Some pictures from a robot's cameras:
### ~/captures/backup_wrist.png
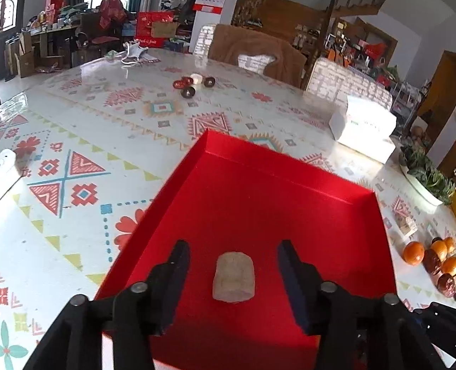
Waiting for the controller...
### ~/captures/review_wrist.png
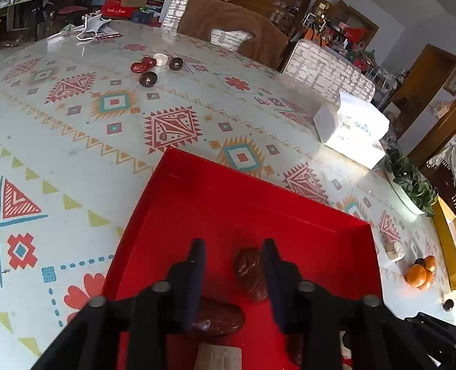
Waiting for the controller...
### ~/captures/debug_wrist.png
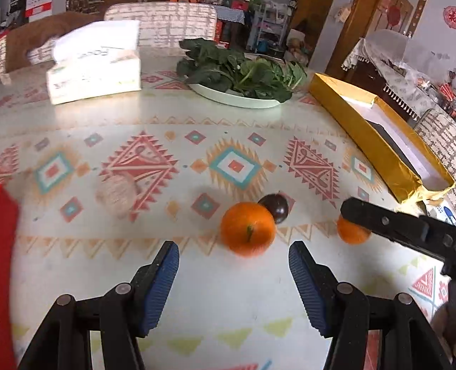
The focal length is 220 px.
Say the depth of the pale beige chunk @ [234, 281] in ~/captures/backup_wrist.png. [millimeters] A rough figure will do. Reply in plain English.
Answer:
137 millimeters from the camera.
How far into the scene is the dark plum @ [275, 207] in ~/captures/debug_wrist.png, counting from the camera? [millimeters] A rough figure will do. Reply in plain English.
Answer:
152 millimeters from the camera.
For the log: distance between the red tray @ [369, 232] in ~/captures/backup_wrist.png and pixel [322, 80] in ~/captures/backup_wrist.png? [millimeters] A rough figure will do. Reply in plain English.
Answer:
approx 760 millimeters
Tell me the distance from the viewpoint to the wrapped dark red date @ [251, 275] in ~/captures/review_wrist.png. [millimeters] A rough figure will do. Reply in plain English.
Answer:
About 150 millimeters.
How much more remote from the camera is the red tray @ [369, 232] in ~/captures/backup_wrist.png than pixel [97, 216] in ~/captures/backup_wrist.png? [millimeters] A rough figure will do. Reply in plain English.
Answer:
Depth difference is 41 millimeters.
